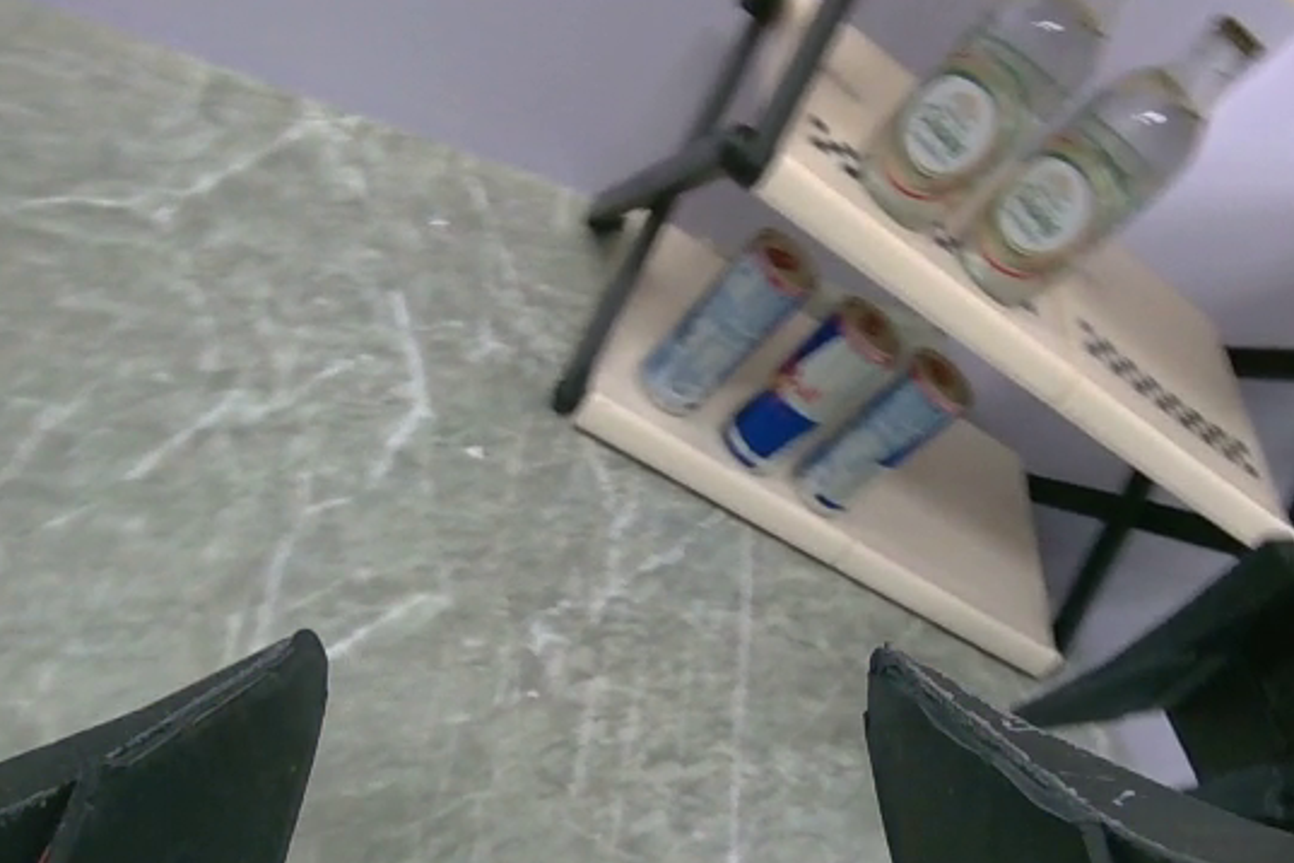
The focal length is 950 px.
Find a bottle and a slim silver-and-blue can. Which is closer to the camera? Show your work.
Bottle: pixel (1027, 59), depth ~ 46.9 cm
Slim silver-and-blue can: pixel (760, 292), depth ~ 58.2 cm
Compare the depths: 46.9 < 58.2
Closer: bottle
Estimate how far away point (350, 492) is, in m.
0.52
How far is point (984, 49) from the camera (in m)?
0.47
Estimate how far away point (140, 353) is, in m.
0.49
